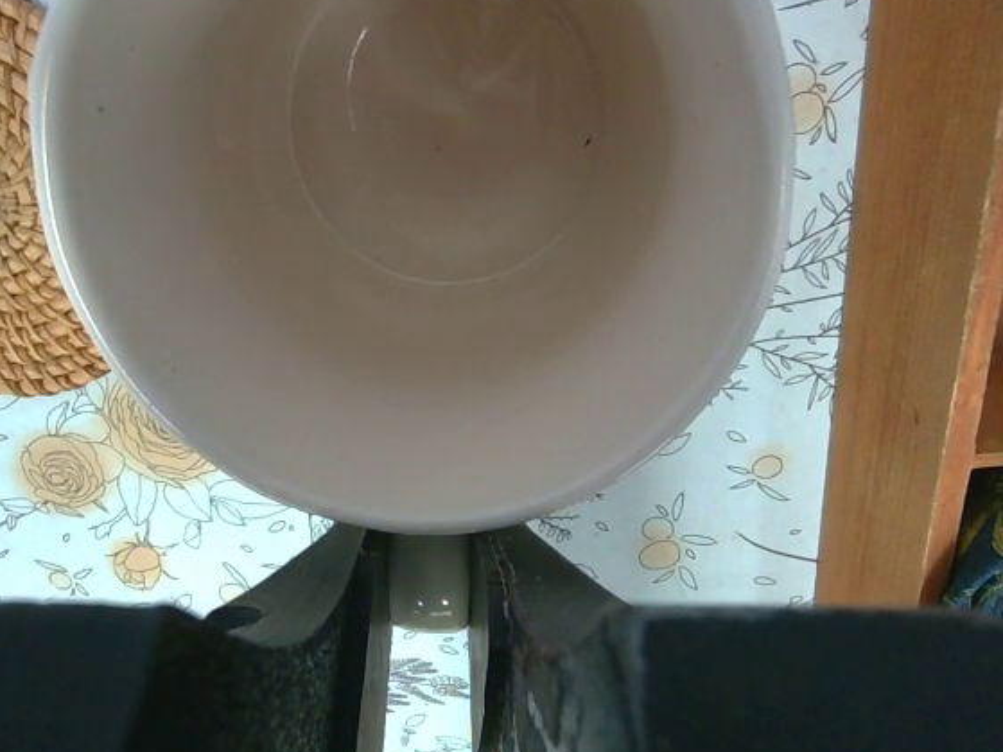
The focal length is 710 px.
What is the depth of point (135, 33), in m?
0.086
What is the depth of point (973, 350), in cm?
14.0
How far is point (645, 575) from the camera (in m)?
0.224
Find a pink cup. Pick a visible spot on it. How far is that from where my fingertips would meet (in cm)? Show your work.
Where the fingertips would meet: at (431, 485), depth: about 14.9 cm
Pink cup: at (411, 228), depth: about 16.5 cm
Forward = object depth - fingertip depth = 16.5 - 14.9 = 1.6 cm
Right of the fingertips: about -0.5 cm
Down from the fingertips: about -5.8 cm
Distance = sqrt(forward^2 + right^2 + down^2) = sqrt(1.6^2 + (-0.5)^2 + (-5.8)^2) = 6.0 cm
